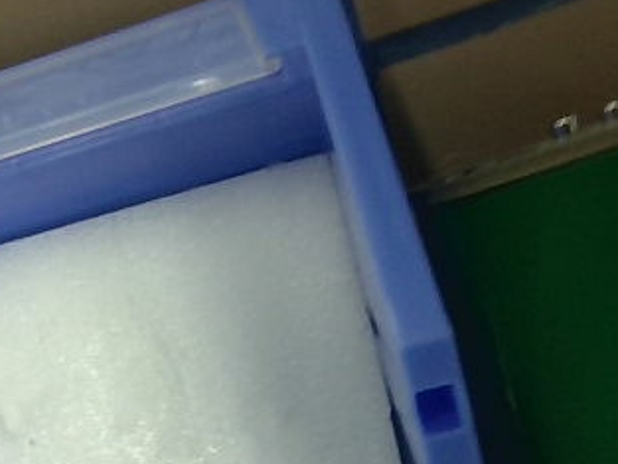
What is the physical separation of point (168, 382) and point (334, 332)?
0.190ft

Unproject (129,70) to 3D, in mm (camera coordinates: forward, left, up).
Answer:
(266, 52, 47)

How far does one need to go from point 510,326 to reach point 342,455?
0.077m

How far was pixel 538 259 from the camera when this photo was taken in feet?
0.857

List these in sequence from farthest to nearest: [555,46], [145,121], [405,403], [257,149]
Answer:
[555,46], [257,149], [145,121], [405,403]

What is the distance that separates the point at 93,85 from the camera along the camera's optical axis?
0.264 meters

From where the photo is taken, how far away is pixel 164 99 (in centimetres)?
25.6

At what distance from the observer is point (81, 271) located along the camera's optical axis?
299 millimetres

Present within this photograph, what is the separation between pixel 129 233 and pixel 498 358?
0.124 meters

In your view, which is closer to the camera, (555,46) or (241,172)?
(241,172)

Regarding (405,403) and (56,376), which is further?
(56,376)

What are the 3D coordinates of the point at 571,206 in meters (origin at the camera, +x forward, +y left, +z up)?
(0.262, -0.072, 0.007)

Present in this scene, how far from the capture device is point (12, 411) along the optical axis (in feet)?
0.988

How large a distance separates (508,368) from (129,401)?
0.124m

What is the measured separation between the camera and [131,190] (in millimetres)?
288

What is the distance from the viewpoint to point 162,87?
25.8 cm

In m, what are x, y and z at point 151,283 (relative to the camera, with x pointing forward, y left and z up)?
(0.298, 0.052, -0.017)

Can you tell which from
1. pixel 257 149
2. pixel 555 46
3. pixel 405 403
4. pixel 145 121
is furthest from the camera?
pixel 555 46

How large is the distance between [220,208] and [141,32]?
0.196 feet

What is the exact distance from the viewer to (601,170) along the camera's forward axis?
0.262 meters

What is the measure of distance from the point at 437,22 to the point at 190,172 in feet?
0.321

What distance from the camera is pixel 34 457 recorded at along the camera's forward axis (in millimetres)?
302
